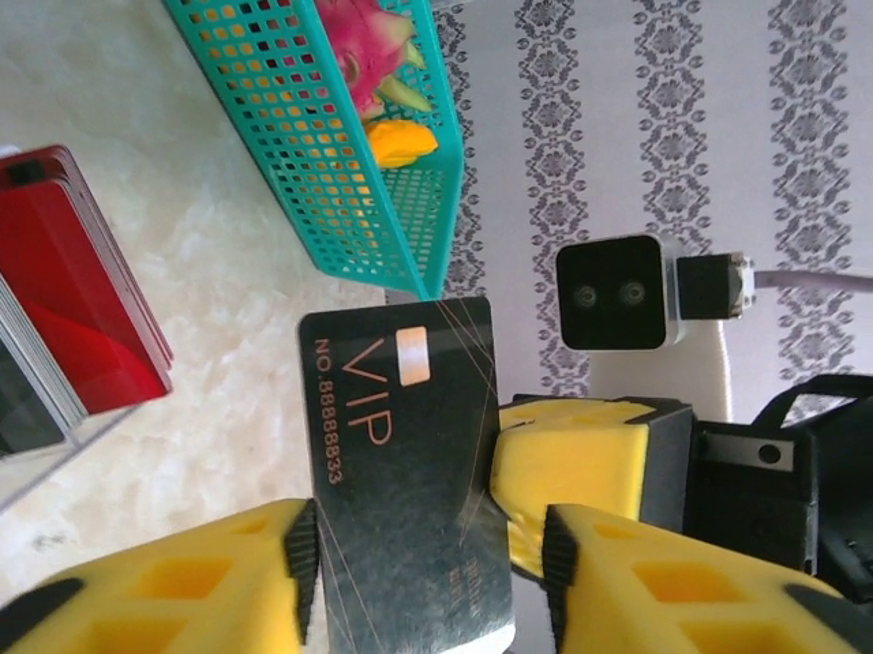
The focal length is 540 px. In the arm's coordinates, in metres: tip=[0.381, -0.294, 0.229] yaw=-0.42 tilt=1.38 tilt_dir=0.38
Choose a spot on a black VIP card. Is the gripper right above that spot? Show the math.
Black VIP card: at (398, 378)
Going straight down, the gripper lands at: (331, 525)
Error right in the picture ~ 0.005 m
Error up in the picture ~ 0.028 m
Picture right, in the arm's axes = (cos(yaw), sin(yaw)) = (cos(-0.42), sin(-0.42)) = (0.913, -0.408)
Picture up, in the arm's axes = (-sin(yaw), cos(yaw)) = (0.408, 0.913)
Move = error right * picture right + error up * picture up = 0.005 * (0.913, -0.408) + 0.028 * (0.408, 0.913) = (0.016, 0.024) m
New position = tip + move = (0.381, -0.294) + (0.016, 0.024) = (0.397, -0.270) m
Length of the move = sqrt(0.016**2 + 0.024**2) = 0.029 m
Lined up (within 0.02 m)? 0.029 >= 0.02, so no
